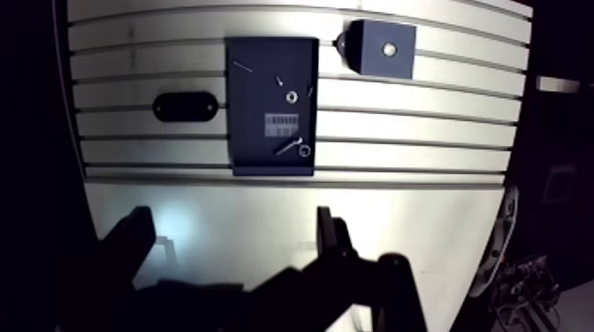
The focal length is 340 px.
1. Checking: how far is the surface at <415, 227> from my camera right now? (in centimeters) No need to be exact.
60 centimeters from the camera.
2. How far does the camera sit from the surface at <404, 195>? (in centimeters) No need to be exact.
Depth: 57 centimeters.
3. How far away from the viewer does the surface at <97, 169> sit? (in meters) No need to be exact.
That's 0.53 meters.
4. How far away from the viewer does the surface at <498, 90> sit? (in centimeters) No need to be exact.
It's roughly 50 centimeters from the lens.
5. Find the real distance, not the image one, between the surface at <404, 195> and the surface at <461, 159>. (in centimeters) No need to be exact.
I'd say 13 centimeters.
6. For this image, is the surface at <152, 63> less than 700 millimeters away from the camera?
Yes.
